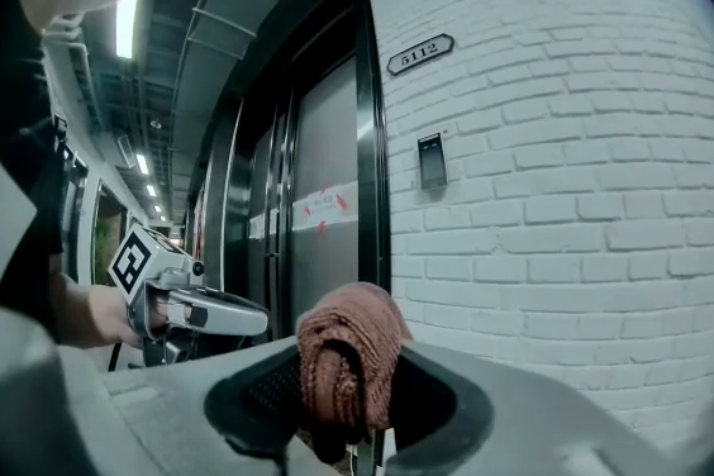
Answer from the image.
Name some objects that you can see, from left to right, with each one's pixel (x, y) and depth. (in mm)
- glass door: [322, 250], 1080 mm
- black card reader: [432, 163], 475 mm

